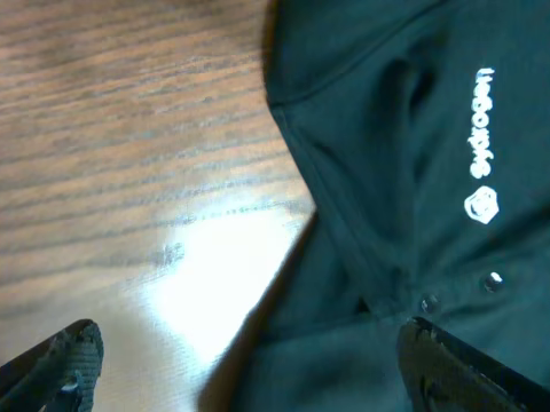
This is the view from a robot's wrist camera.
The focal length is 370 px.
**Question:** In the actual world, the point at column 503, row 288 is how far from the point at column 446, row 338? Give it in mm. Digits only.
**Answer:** 213

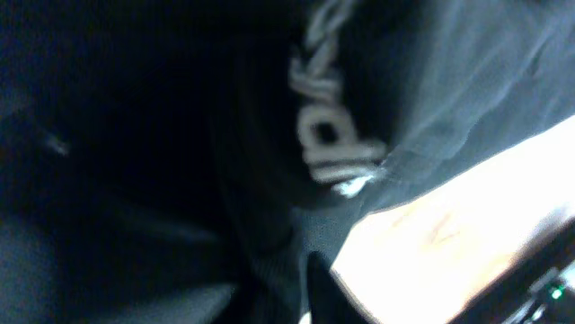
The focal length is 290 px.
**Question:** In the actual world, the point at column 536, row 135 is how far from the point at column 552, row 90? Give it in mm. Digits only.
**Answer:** 35

